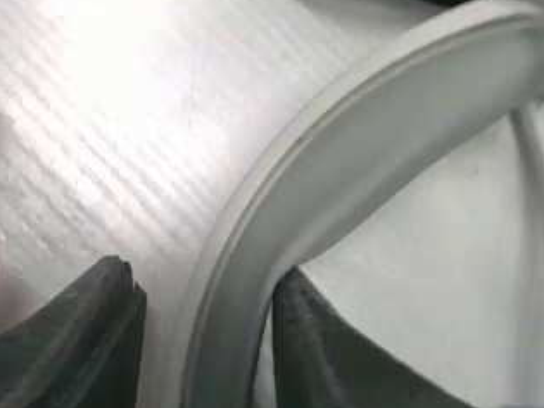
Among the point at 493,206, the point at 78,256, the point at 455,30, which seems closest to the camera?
the point at 455,30

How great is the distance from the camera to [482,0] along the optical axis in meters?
0.146

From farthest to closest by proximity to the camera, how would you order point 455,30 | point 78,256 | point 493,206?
point 493,206 > point 78,256 > point 455,30

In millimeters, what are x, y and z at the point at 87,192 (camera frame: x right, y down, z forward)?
(-42, -3, 169)

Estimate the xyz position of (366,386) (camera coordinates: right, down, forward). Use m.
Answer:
(0.011, 0.020, 0.085)

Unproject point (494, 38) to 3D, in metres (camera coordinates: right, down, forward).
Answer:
(0.044, -0.033, 0.149)

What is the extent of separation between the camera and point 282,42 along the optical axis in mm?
181

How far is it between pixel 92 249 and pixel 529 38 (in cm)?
10.3

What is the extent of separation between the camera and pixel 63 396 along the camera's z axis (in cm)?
9.2

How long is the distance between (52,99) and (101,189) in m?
0.024

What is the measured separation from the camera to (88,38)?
6.82 inches

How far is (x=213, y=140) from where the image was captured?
17.6 cm

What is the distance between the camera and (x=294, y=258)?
159mm

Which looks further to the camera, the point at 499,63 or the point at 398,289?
the point at 398,289

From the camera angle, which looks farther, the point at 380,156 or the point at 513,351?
the point at 513,351

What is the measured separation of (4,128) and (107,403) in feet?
0.253

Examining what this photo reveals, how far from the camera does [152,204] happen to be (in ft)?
0.563

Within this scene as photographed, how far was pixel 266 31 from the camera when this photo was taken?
18.1cm

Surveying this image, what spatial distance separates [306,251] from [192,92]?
0.047 meters

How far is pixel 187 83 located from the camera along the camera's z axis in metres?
0.176

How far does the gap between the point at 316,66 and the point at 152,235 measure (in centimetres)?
5.7

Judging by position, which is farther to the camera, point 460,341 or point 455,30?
point 460,341

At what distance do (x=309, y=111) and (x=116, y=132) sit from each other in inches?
2.11
